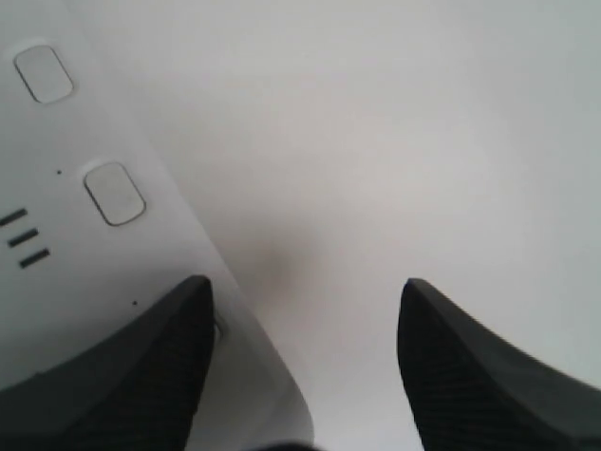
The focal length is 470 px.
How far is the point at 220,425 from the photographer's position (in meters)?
0.12

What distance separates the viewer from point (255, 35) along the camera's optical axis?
171 mm

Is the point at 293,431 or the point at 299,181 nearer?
the point at 293,431

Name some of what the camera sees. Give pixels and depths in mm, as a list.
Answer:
- switch (116, 194): 123 mm
- strip (84, 283): 118 mm

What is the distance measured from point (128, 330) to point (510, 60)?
0.18 m

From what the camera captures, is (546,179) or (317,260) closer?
(317,260)

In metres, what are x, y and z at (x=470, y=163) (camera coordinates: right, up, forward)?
(0.066, 0.024, 0.181)

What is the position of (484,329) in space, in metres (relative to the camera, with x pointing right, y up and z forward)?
(0.036, -0.020, 0.092)

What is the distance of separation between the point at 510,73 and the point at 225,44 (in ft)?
0.38

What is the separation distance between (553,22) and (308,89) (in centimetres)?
11.9

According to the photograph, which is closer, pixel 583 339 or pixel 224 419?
pixel 224 419

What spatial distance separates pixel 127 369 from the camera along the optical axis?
7.3cm

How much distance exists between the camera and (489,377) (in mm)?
74

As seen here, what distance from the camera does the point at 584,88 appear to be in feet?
0.66

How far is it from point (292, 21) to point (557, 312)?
148 millimetres

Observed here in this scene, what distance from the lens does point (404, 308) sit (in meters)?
0.11

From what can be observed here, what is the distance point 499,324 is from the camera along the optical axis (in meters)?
0.17

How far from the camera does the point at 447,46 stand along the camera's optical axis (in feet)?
0.62
